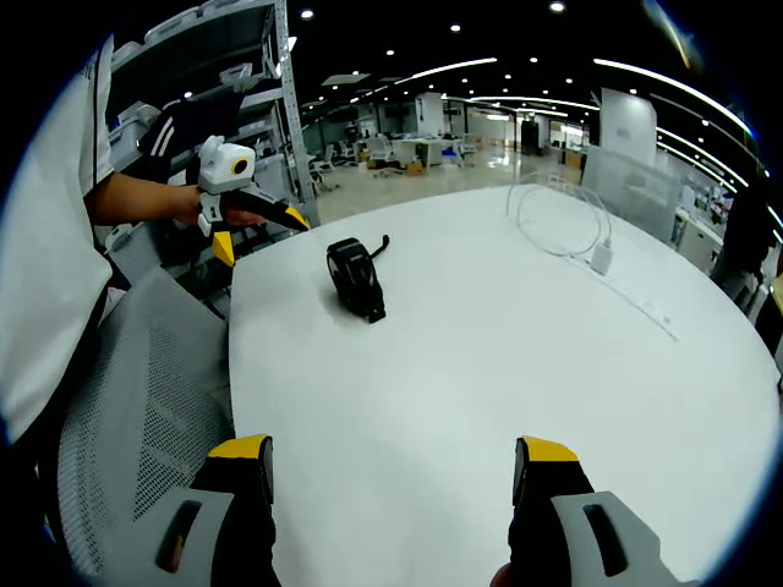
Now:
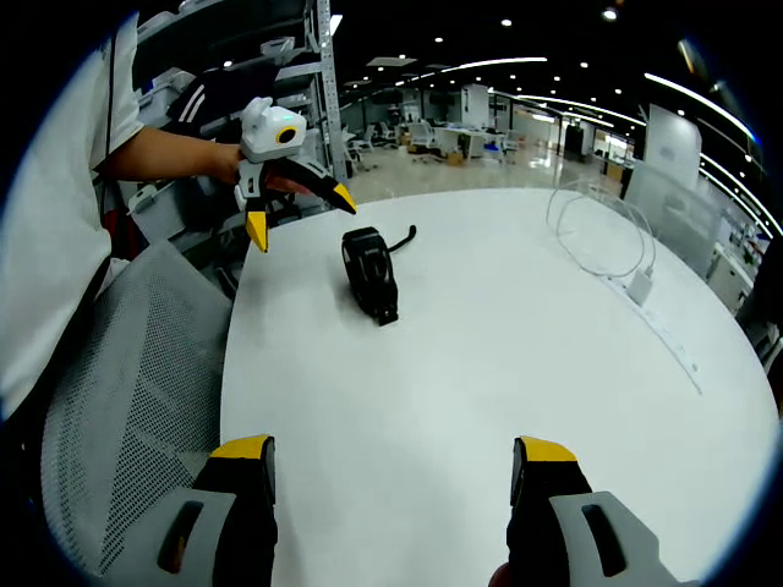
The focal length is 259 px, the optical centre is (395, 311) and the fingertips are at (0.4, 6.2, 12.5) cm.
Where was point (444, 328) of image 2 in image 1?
[427, 319]
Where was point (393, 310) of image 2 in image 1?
[381, 308]
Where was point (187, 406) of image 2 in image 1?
[196, 423]
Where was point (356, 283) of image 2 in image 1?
[343, 288]
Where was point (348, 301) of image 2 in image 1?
[336, 305]
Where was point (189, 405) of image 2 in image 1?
[197, 422]
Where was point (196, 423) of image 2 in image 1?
[207, 440]
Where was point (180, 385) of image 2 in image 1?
[188, 403]
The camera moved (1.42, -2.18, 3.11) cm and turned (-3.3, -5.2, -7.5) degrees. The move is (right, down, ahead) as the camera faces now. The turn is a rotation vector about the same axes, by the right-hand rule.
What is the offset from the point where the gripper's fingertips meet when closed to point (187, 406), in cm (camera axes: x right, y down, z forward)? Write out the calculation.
Same point in image 1: (196, 423)
Lens distortion: too large to triangulate
Estimated depth: about 19.7 cm
Right of the camera: about -22.2 cm
Down from the camera: about 10.1 cm
From the fingertips = (right, down, depth) - fingertips = (-22.2, 10.1, 19.7) - (0.4, 6.2, 12.5) = (-22.6, 3.9, 7.2) cm
Between the fingers? no
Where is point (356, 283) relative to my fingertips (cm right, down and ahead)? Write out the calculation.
Same point in image 1: (343, 288)
Lens distortion: small
Without the rotation = (343, 288) rotated by (3.3, 5.2, 7.5) degrees = (371, 268)
Disparity in x = 371 - 356 = 15 px
Pixels from centre = 371 - 395 = -24 px
Depth = (focal length * move right - pixels from centre * move ahead) / disparity = (259 * 1.42 - (-24) * 3.11) / 15 = (367.78 - (-74.64)) / 15 = 442.42 / 15 = 29.5 cm
Right of the camera = (x - centre x) * depth / focal length = (356 - 395) * 29.5 / 259 = -4.4 cm
Down from the camera = (y - centre y) * depth / focal length = (283 - 311) * 29.5 / 259 = -3.2 cm
From the fingertips = (right, down, depth) - fingertips = (-4.4, -3.2, 29.5) - (0.4, 6.2, 12.5) = (-4.8, -9.4, 17.0) cm
Between the fingers? no
